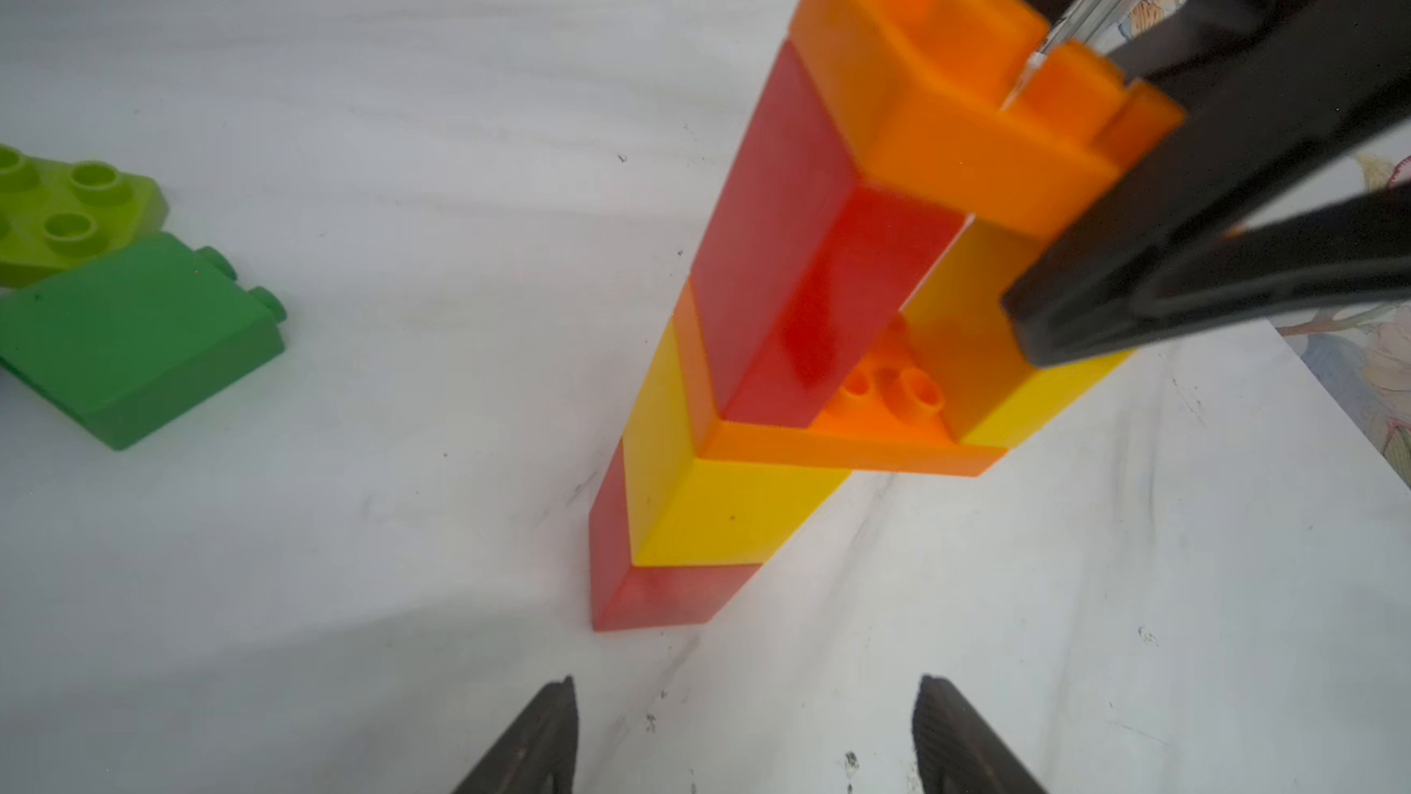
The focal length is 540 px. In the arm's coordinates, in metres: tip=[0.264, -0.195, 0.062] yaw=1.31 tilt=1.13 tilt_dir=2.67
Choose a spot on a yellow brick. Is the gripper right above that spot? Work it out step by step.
Yellow brick: pixel (710, 513)
Going straight down, the gripper lands at: (660, 743)
Gap right in the image ≈ -0.014 m, after correcting for the viewing angle (in raw pixels, the point is right of the landing spot)
Gap up in the image ≈ 0.027 m
Image right, in the arm's axes = (cos(yaw), sin(yaw)) = (cos(1.31), sin(1.31)) = (0.258, 0.966)
Image up, in the arm's axes = (-sin(yaw), cos(yaw)) = (-0.966, 0.258)
Move = gap right * image right + gap up * image up = -0.014 * (0.258, 0.966) + 0.027 * (-0.966, 0.258) = (-0.030, -0.007) m
Goal = tip + move = (0.264, -0.195) + (-0.030, -0.007) = (0.234, -0.202) m
Distance to move = sqrt((-0.030)^2 + (-0.007)^2) = 0.031 m
Lined up (within 0.02 m)? 0.031 >= 0.02, so no
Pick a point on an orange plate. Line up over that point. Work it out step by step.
Orange plate: pixel (855, 436)
Going straight down, the gripper lands at: (660, 743)
Gap right in the image ≈ 0.000 m
Gap up in the image ≈ 0.031 m
Image right, in the arm's axes = (cos(yaw), sin(yaw)) = (cos(1.31), sin(1.31)) = (0.258, 0.966)
Image up, in the arm's axes = (-sin(yaw), cos(yaw)) = (-0.966, 0.258)
Move = gap right * image right + gap up * image up = 0.000 * (0.258, 0.966) + 0.031 * (-0.966, 0.258) = (-0.030, 0.008) m
Goal = tip + move = (0.264, -0.195) + (-0.030, 0.008) = (0.234, -0.187) m
Distance to move = sqrt((-0.030)^2 + 0.008^2) = 0.031 m
Already lined up (within 0.02 m)? 0.031 >= 0.02, so no
